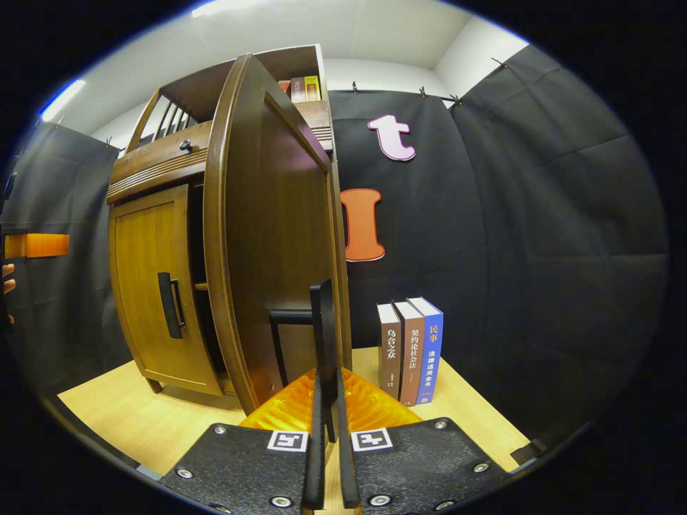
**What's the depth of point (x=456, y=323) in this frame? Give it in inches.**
That's 34.4 inches.

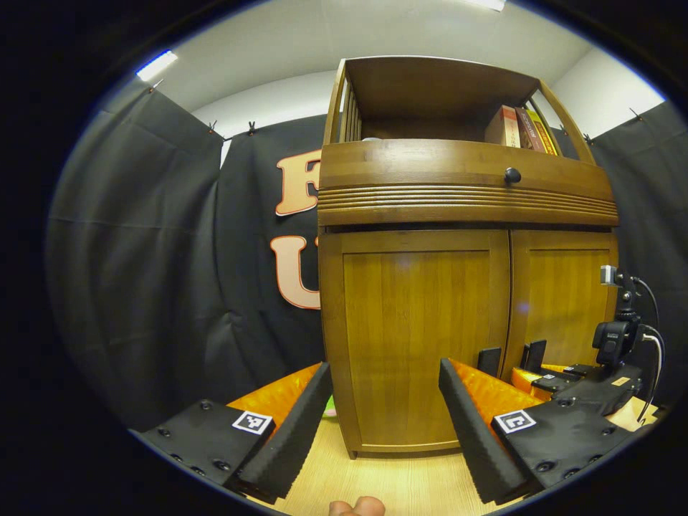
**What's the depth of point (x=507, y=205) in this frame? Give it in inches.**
That's 10.2 inches.

